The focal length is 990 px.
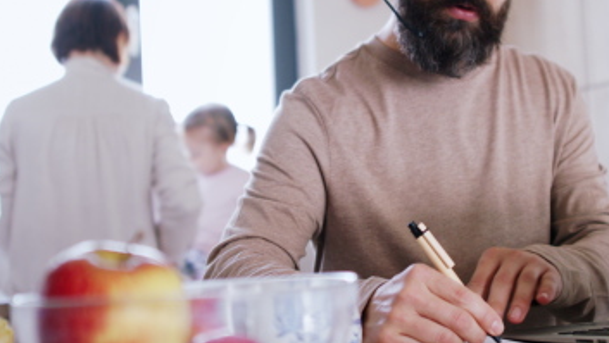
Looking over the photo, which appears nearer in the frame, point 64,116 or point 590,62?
point 64,116

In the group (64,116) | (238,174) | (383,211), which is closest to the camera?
(383,211)

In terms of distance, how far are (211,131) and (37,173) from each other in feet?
3.44

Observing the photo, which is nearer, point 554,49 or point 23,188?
point 23,188

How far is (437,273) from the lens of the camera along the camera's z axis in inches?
40.1

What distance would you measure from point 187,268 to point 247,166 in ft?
2.98

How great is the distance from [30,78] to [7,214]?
123 cm

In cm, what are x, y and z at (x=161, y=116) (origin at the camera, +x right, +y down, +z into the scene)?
(-38, -15, 267)

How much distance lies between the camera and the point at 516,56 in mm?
1678

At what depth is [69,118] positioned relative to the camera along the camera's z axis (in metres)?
2.60

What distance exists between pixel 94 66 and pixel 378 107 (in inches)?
49.9

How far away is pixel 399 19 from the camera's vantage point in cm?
156

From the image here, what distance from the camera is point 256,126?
4127 mm

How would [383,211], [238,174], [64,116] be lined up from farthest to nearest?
[238,174]
[64,116]
[383,211]

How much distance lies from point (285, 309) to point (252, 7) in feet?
12.2

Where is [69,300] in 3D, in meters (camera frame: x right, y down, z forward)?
(-0.11, 0.06, 0.49)

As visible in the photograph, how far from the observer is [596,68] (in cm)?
362

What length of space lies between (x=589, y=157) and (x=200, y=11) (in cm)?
267

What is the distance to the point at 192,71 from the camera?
4023mm

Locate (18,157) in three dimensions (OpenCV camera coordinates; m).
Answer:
(-0.74, -0.04, 2.60)

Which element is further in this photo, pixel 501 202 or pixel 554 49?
pixel 554 49

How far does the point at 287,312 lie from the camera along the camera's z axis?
54cm

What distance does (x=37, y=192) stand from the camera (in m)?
2.60
